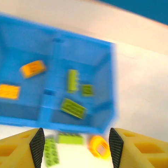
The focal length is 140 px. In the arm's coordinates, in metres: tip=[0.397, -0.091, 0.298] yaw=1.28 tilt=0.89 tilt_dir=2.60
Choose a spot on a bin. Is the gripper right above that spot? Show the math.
Bin: at (11, 118)
Where the gripper would land: (44, 140)
Gap right in the image ~ -0.076 m
Gap up in the image ~ 0.043 m
Image right, in the arm's axes = (cos(yaw), sin(yaw)) = (cos(1.28), sin(1.28)) = (0.287, 0.958)
Image up, in the arm's axes = (-sin(yaw), cos(yaw)) = (-0.958, 0.287)
Move = gap right * image right + gap up * image up = -0.076 * (0.287, 0.958) + 0.043 * (-0.958, 0.287) = (-0.063, -0.060) m
Target = tip + move = (0.397, -0.091) + (-0.063, -0.060) = (0.334, -0.151) m
Distance to move = sqrt((-0.063)**2 + (-0.060)**2) = 0.087 m
Lined up (within 0.02 m)? 0.087 >= 0.02, so no
